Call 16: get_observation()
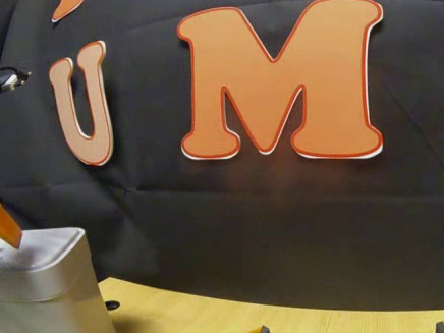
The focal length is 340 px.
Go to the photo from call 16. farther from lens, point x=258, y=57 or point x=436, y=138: point x=258, y=57
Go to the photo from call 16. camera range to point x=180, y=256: 0.712 metres
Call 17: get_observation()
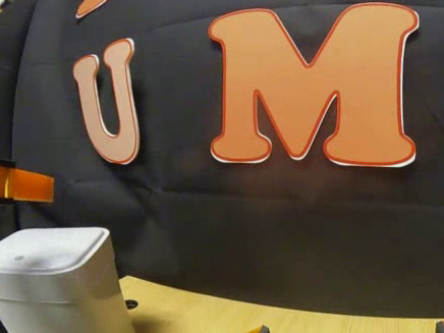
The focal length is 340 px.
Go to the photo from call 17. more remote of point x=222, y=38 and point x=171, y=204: point x=171, y=204
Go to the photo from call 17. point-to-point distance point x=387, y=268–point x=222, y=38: 0.579 metres
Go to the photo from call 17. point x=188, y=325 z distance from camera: 0.621 metres
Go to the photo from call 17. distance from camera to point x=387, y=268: 0.517 metres
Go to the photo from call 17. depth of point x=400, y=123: 0.448 metres
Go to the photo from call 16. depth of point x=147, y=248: 0.749 metres
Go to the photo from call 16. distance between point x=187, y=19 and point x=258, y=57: 0.183 metres
